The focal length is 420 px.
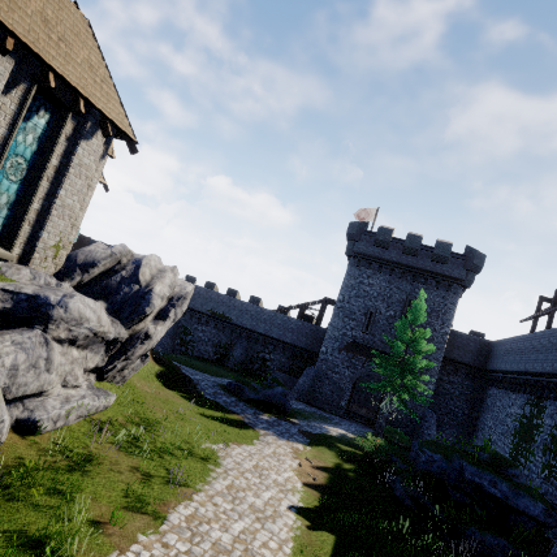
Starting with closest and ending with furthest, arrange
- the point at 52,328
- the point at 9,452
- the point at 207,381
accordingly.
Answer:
the point at 9,452 < the point at 52,328 < the point at 207,381

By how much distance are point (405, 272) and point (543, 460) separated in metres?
19.0

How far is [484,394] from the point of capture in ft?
118

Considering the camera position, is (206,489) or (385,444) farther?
(385,444)

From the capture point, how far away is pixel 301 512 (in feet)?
44.0

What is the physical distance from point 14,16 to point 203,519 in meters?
13.7

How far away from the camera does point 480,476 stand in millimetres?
16867

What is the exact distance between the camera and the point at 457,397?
1463 inches

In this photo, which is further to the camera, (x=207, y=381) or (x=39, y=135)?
(x=207, y=381)

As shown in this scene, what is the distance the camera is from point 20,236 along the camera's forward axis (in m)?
12.5

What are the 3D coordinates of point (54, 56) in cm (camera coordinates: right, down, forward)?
(-644, -636, 1171)

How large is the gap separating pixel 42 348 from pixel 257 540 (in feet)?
23.8

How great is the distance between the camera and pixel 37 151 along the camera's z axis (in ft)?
41.1

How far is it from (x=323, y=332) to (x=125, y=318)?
28.2 metres

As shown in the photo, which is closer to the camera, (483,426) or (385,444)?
(385,444)

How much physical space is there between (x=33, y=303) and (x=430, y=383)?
32.0 meters

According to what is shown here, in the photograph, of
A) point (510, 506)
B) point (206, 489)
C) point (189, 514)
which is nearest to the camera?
point (189, 514)

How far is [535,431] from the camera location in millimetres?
23024

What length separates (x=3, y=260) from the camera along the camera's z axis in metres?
12.3

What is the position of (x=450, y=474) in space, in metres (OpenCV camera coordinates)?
(7.43, 8.46, 18.28)

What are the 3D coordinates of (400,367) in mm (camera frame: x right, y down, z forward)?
(8099, 5945, 28082)

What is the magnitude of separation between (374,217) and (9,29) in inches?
1519

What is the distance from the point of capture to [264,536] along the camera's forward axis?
10.9 metres
